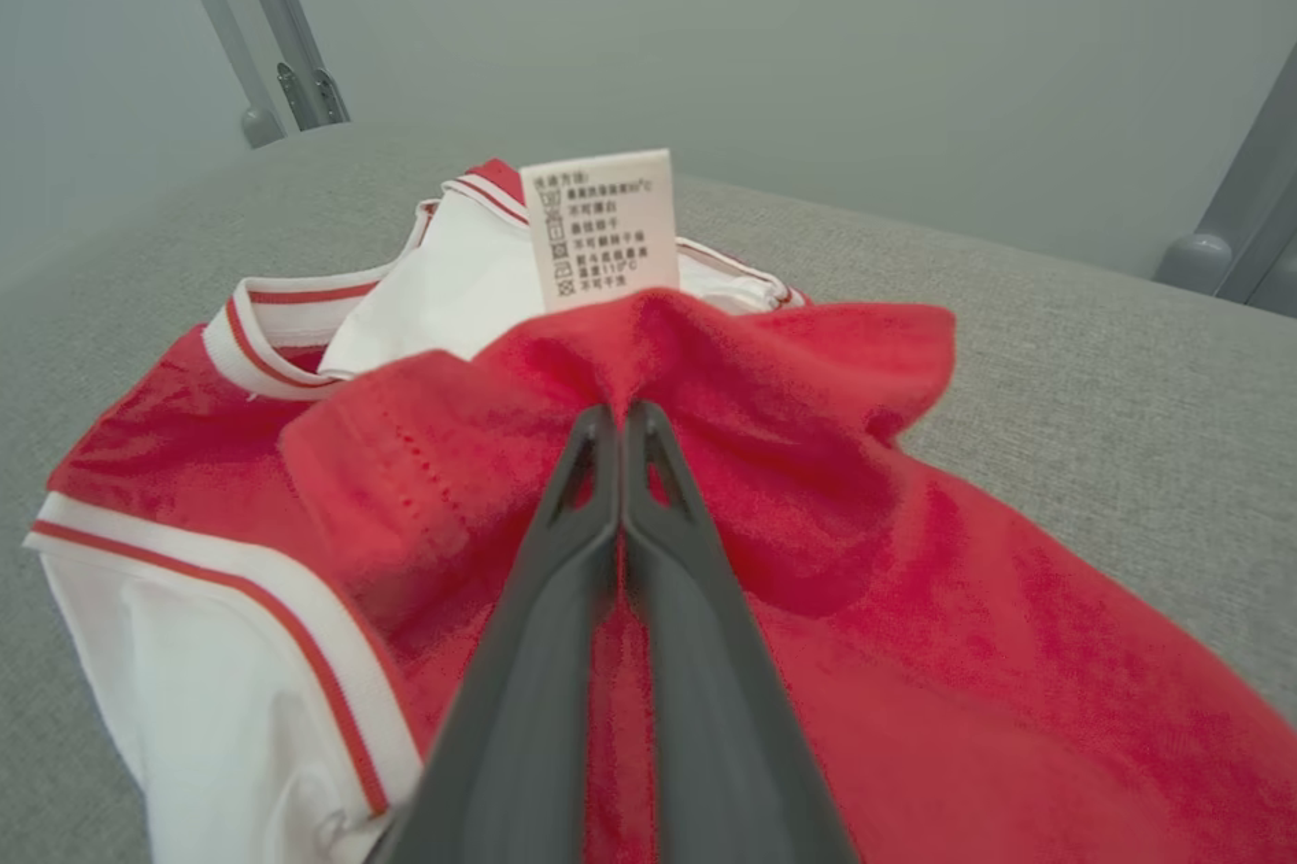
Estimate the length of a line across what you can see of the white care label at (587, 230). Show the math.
True size ≈ 2.6 cm
Endpoints: (532, 240), (674, 216)
Size in the image = √((674 - 532)² + (240 - 216)²) = 144 px
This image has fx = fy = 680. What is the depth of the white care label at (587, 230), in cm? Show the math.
Distance from the camera = focal length × true size / size in the image = 680 × 2.6 / 144 = 12.3 cm
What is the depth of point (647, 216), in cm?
12.4
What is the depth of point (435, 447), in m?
0.10
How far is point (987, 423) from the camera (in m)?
0.21
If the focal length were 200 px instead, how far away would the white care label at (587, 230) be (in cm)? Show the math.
Distance from the camera = focal length × true size / size in the image = 200 × 2.6 / 144 = 3.6 cm
